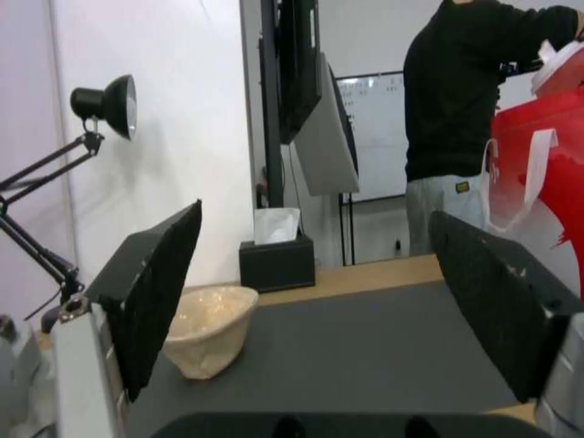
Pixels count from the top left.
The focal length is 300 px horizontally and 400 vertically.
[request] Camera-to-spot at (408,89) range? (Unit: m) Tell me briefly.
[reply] Around 1.40 m.
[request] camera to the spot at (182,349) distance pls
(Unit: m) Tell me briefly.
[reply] Its depth is about 0.41 m.
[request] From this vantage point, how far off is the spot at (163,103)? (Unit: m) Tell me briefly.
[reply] Its depth is about 0.90 m.
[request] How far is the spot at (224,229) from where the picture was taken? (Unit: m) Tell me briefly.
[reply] It's 0.93 m away.
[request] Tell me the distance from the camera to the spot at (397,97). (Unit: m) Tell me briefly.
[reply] 2.99 m.
